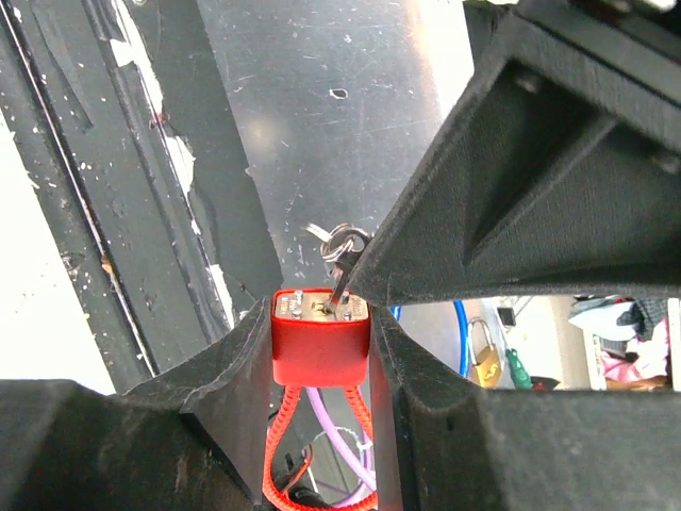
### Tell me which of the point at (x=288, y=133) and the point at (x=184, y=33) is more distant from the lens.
Measured from the camera, the farther of the point at (x=288, y=133) and the point at (x=184, y=33) is the point at (x=288, y=133).

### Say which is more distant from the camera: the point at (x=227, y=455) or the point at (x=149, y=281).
In this photo, of the point at (x=227, y=455) and the point at (x=149, y=281), the more distant one is the point at (x=149, y=281).

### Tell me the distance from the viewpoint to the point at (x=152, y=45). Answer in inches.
The camera's distance to the point at (x=152, y=45) comes out to 11.3 inches.

